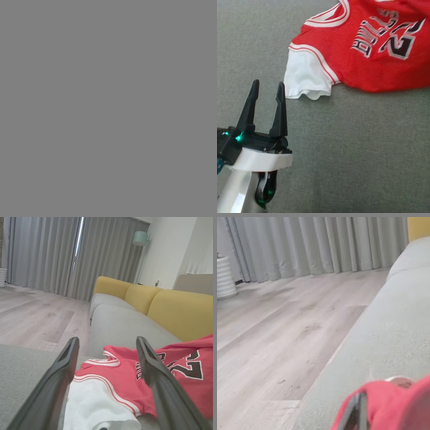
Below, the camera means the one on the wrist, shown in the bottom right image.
Report the depth value at the point at 279,358.
a. 0.79 m
b. 1.65 m
c. 1.14 m
d. 0.55 m
-> b
Estimate depth: the point at 259,331.
a. 3.07 m
b. 1.06 m
c. 1.51 m
d. 2.15 m
-> d
Tell me which of the point at 245,267 and the point at 249,342 sits nearer to the lens.
a. the point at 245,267
b. the point at 249,342
-> b
Camera distance of the point at 278,287?
a. 1.81 m
b. 6.48 m
c. 3.42 m
-> c
